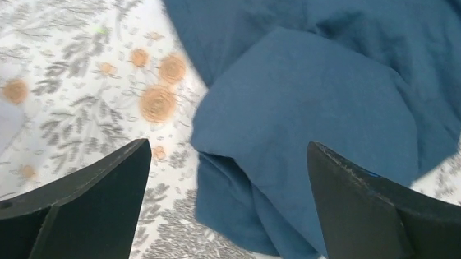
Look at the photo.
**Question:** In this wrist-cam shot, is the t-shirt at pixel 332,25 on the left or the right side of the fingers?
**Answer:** right

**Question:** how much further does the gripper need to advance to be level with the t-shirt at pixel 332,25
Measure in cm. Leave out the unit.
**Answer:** 17.6

